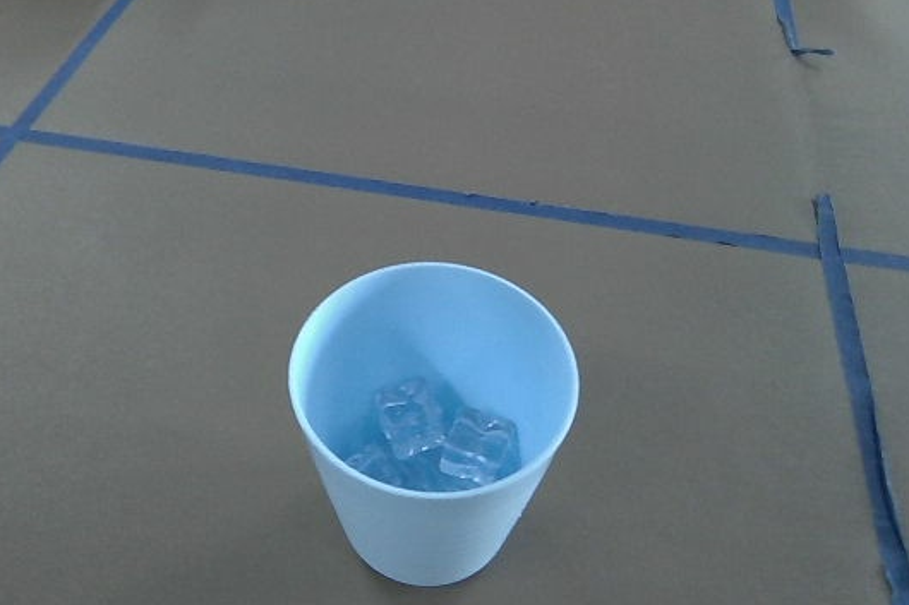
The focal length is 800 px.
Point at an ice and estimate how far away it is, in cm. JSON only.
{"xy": [479, 446], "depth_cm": 25.6}
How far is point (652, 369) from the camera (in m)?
0.321
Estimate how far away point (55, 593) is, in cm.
26.1
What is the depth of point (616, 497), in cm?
28.4
